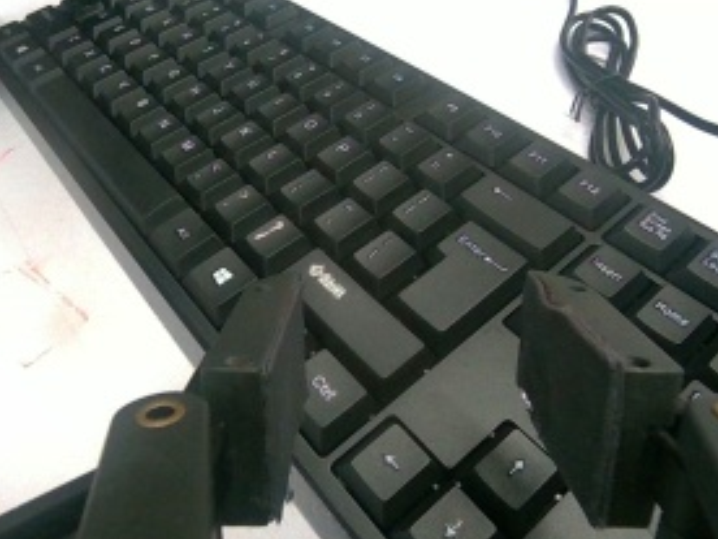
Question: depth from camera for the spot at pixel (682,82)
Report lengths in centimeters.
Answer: 23.6

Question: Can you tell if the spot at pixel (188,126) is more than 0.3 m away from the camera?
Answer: no

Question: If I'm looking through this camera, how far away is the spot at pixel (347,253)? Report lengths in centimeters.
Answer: 16.5

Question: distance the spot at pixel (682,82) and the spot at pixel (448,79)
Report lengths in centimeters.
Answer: 9.7

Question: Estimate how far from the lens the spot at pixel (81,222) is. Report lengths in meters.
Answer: 0.211

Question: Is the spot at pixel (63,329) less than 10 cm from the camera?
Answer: no

